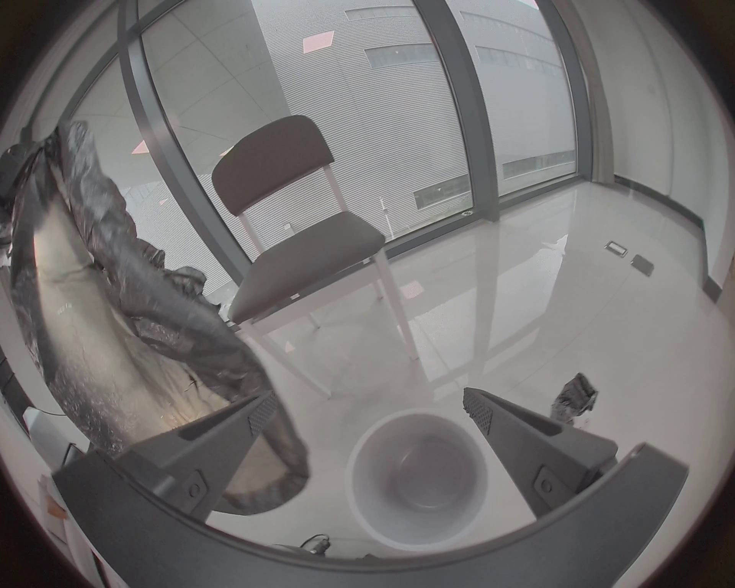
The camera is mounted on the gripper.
How far is point column 451, row 404 from where the picture was taken?
A: 0.909 m
B: 0.485 m
B
What is the depth value of point column 361, row 317?
A: 0.480 m
B: 0.878 m
C: 1.604 m
B
How far away from the viewer does point column 505, row 245 sit?
A: 0.885 m
B: 0.549 m
A
What's the depth of point column 359, row 167 in this frame?
A: 1.594 m
B: 4.808 m
C: 0.918 m
D: 2.768 m
C
Which one is deeper in the image, point column 308, row 384 or point column 410, row 183?
A: point column 308, row 384
B: point column 410, row 183
B
